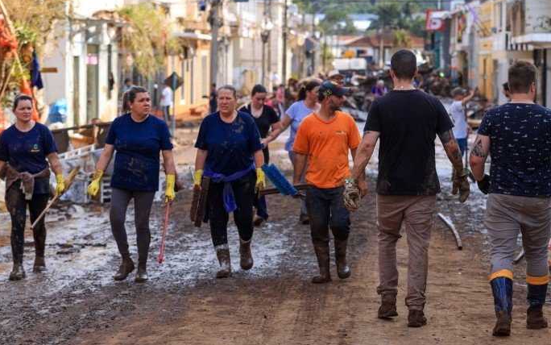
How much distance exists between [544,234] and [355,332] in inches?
56.2

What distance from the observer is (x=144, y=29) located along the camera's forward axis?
180 feet

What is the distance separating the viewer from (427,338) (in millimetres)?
11638

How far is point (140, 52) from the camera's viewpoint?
54.6 metres

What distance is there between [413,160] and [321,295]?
2.32m

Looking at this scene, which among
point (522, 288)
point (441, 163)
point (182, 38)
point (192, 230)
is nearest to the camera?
point (522, 288)

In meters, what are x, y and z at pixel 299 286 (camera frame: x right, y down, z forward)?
(0.20, 0.97, 15.15)

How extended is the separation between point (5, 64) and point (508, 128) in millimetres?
20341

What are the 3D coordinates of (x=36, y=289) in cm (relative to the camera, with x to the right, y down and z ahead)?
(-204, 100, 1524)

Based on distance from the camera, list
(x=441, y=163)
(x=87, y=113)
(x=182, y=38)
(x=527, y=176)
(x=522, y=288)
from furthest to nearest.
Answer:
(x=182, y=38) > (x=87, y=113) > (x=441, y=163) > (x=522, y=288) > (x=527, y=176)

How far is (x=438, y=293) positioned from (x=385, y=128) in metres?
2.54

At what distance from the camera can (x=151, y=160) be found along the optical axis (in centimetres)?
1573

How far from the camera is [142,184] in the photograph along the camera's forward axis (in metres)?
15.6

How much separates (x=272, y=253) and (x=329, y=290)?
145 inches

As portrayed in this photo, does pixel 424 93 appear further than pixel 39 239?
No

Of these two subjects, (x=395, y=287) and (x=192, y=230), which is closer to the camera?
(x=395, y=287)

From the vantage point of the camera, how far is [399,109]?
12.3m

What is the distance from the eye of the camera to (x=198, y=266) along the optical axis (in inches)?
678

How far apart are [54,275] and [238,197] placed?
1.90 meters

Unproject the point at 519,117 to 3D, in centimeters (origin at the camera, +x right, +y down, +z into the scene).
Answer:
(160, -36, 1170)

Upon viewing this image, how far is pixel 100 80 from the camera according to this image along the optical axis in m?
56.8

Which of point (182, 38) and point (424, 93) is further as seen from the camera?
point (182, 38)

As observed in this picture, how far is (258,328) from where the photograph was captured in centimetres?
1230
